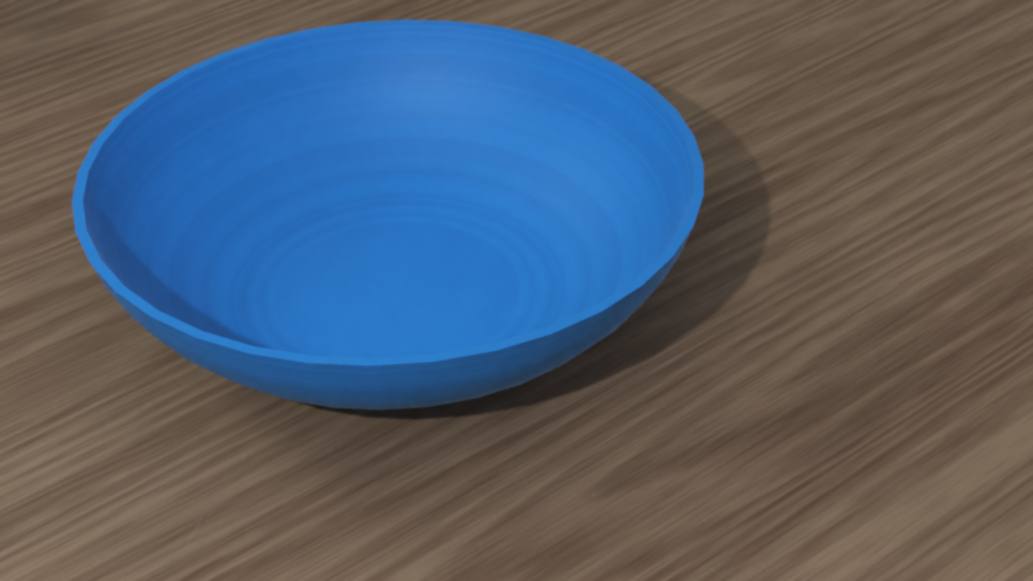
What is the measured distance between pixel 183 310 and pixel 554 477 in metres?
0.121

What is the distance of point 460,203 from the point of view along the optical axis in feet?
1.868

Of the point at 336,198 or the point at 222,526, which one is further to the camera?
the point at 336,198

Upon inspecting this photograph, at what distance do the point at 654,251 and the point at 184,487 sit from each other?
149mm

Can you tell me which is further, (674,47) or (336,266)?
(674,47)

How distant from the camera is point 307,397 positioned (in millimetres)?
454

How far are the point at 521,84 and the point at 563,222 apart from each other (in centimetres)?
5.2

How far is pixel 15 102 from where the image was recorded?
2.080 feet

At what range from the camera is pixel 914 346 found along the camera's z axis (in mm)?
515

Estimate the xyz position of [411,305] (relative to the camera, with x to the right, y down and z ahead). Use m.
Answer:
(-0.032, 0.005, 0.527)

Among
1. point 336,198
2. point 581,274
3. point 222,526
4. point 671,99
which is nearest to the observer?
point 222,526

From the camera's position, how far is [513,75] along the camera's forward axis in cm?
57.4

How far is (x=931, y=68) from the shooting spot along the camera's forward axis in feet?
2.120

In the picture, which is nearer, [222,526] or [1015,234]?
[222,526]

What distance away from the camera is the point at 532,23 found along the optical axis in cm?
67.8

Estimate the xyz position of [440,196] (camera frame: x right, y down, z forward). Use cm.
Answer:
(-2.5, -3.1, 57.2)

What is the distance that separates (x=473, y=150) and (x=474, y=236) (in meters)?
0.035

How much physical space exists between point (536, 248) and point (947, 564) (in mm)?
168

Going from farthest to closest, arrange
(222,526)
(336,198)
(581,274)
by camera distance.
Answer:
(336,198), (581,274), (222,526)

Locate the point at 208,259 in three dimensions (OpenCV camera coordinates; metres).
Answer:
(-0.094, -0.010, 0.536)

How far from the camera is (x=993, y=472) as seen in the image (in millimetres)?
472

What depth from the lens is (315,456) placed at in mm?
480

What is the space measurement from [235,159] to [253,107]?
0.019 metres
